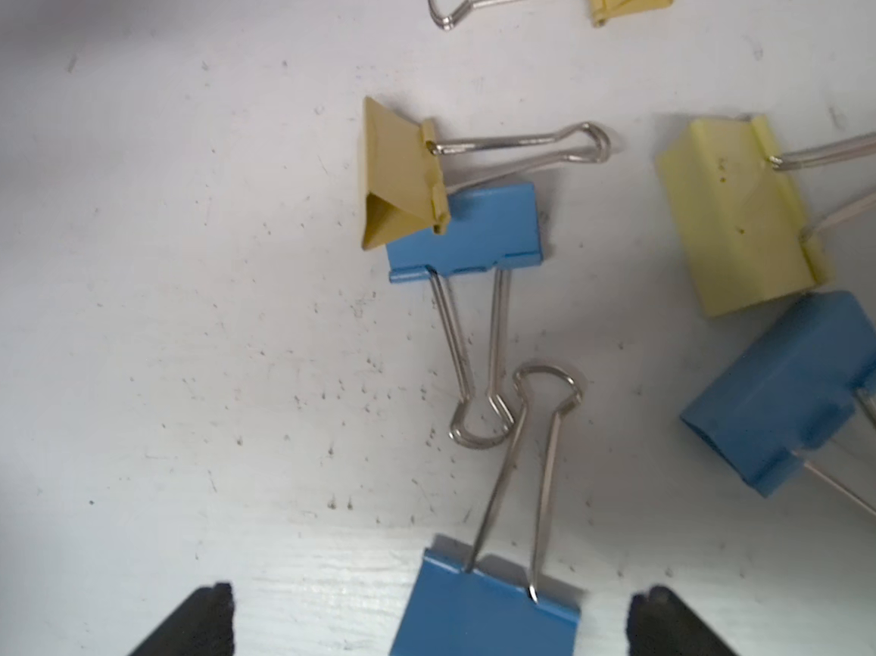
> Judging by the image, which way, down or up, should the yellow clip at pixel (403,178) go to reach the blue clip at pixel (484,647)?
down
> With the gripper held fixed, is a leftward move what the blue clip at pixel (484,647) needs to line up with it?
yes
